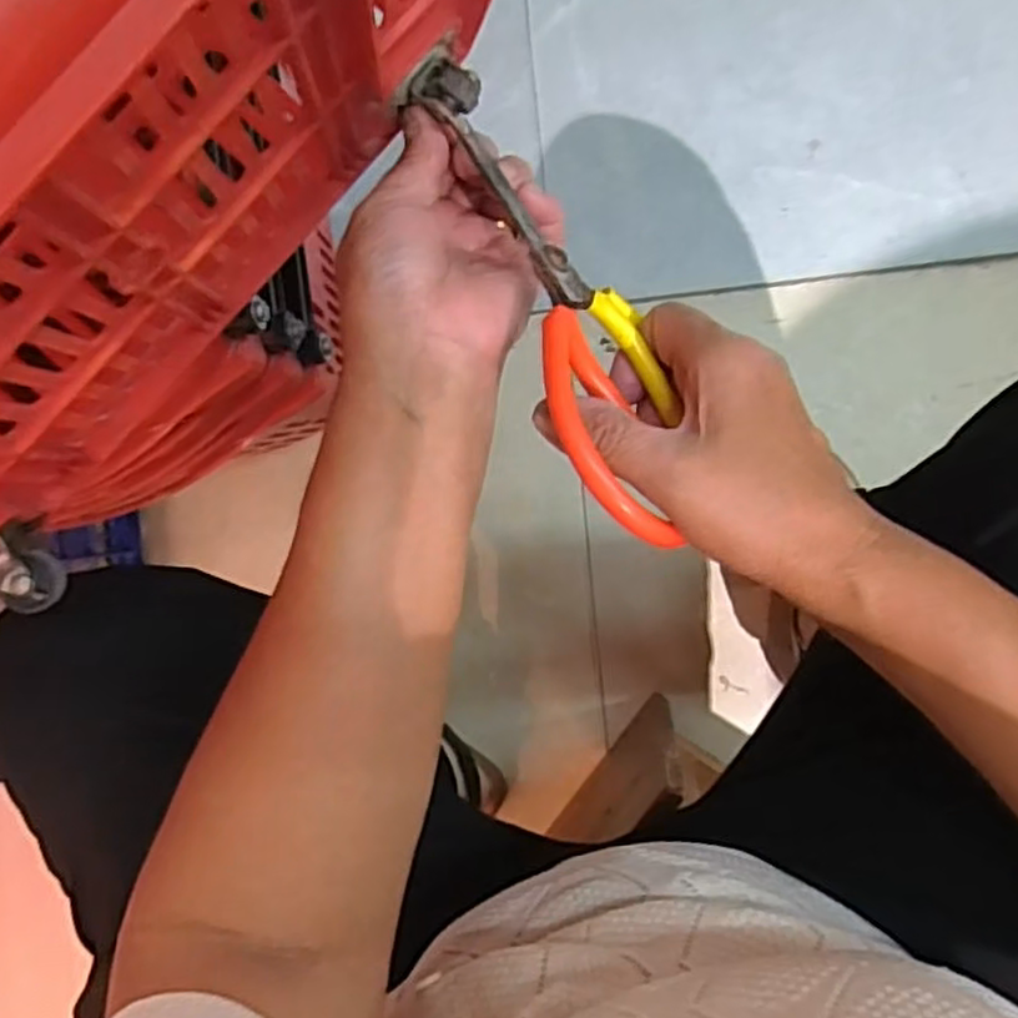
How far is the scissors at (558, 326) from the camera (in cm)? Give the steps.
Opposite edges: (431, 101), (681, 545)
Actual size parallel to the image plane ≈ 19.3 cm
Size in pixels = sqrt((681 - 431)^2 + (545 - 101)^2) = 510 px
Focal length ≈ 860 px
Depth = focal length * actual size / size in pixels = 860 * 19.3 / 510 = 32.5 cm
